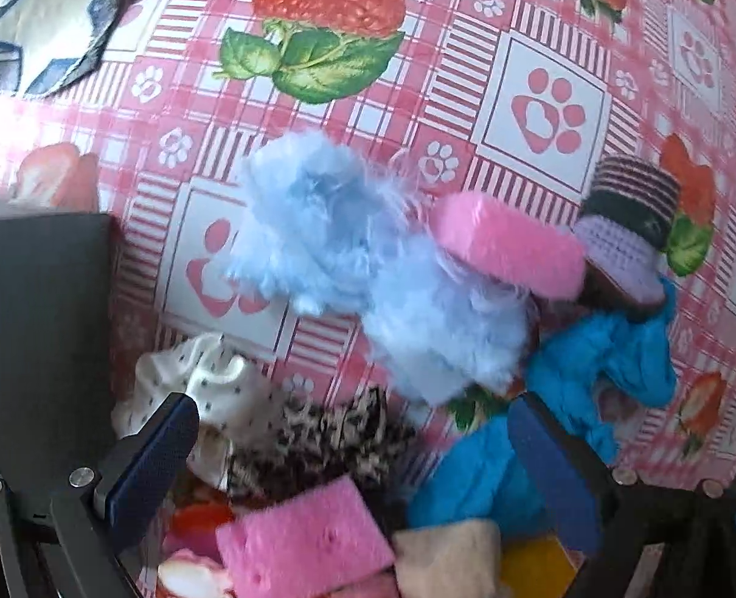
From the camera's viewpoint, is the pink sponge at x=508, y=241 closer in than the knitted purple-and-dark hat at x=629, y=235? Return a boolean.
True
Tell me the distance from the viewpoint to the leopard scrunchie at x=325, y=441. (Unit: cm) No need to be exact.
15
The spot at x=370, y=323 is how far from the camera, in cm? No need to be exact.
14
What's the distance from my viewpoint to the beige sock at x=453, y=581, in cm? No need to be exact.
12
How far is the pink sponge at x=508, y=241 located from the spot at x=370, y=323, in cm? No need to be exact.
6
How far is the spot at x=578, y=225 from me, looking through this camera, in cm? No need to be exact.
15
